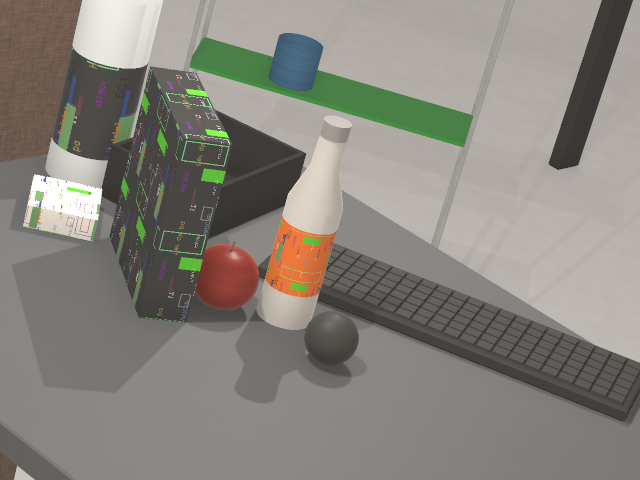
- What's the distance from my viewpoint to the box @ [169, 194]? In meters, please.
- 2.19 m
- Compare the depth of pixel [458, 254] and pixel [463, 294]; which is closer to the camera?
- Pixel [463, 294]
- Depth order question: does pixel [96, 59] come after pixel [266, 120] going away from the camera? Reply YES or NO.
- NO
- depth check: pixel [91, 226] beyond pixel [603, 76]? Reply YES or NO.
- NO
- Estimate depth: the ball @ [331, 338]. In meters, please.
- 2.23 m
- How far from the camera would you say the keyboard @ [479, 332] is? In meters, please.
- 2.39 m
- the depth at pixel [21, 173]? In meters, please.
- 2.50 m
